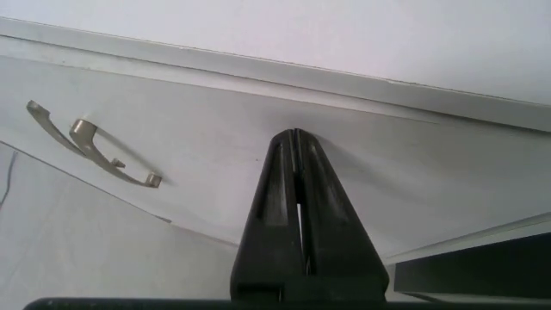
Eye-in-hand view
From the viewpoint of this photo, the spot at (83, 188) is 1065 millimeters away.
As the crow flies, the spot at (83, 188) to the spot at (84, 189) is 10 millimeters.
From the lens, the spot at (151, 221) is about 1003 millimeters away.
The depth of the spot at (84, 189) is 1063 millimeters.
